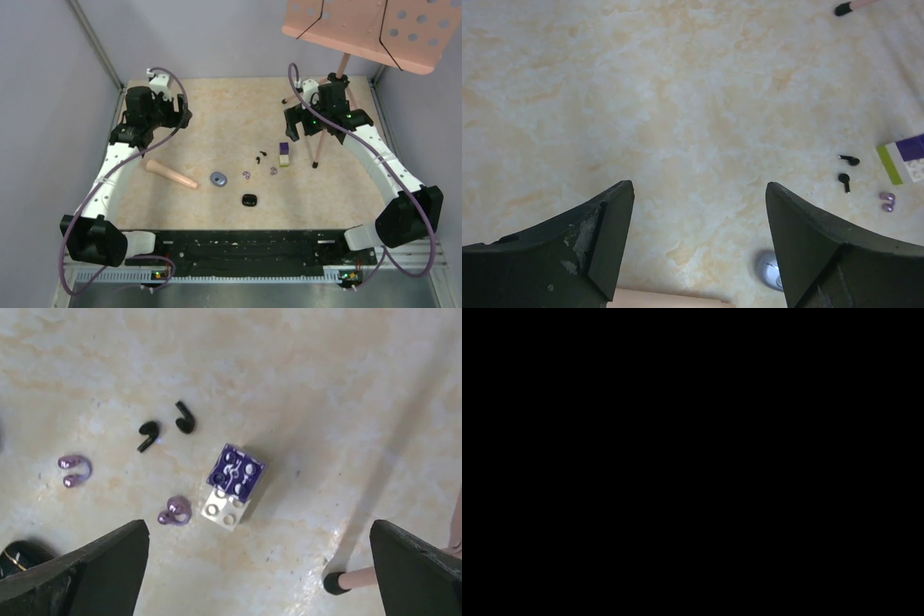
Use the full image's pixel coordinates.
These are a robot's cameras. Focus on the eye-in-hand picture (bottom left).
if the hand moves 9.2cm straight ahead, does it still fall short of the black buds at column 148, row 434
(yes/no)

Yes.

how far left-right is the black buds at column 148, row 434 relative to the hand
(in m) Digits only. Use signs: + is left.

+0.104

